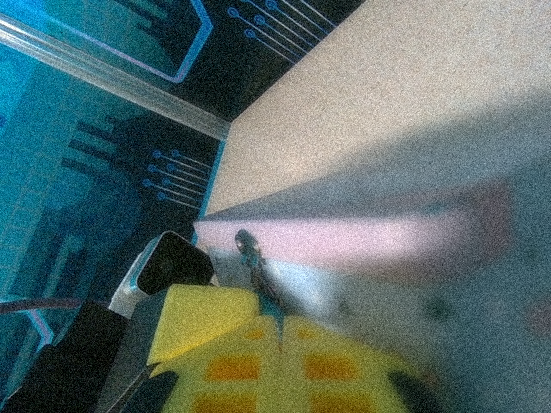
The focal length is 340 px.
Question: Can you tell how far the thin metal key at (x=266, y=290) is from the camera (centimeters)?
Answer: 13.6 centimetres

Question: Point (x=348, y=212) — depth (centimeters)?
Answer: 8.7 centimetres

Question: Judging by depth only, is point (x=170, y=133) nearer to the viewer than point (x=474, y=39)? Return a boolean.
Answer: false

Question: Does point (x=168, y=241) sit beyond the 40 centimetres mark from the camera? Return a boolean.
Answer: false

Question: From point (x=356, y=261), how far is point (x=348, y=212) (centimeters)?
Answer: 1.3 centimetres

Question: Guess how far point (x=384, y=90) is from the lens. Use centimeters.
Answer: 32.9 centimetres

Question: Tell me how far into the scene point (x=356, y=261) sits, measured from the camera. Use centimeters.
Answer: 8.2 centimetres

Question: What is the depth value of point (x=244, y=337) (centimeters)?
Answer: 7.8 centimetres

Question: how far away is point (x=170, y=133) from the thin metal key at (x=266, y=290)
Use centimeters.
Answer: 75.2 centimetres

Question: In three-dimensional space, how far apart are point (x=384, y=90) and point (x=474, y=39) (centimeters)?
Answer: 8.8 centimetres

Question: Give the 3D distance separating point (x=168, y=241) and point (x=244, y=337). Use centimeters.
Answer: 13.9 centimetres

